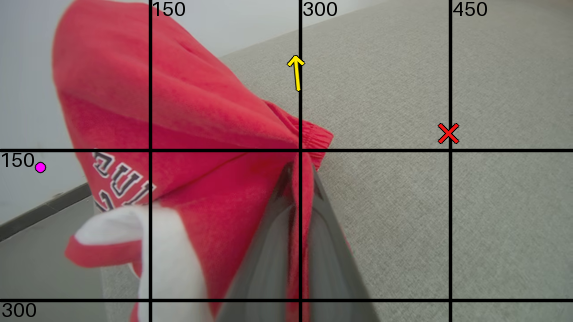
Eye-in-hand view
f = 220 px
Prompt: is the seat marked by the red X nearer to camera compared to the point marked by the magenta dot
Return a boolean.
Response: true

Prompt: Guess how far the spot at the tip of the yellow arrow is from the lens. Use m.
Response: roughly 0.342 meters

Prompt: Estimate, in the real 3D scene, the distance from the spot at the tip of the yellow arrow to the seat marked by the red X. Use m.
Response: roughly 0.242 meters

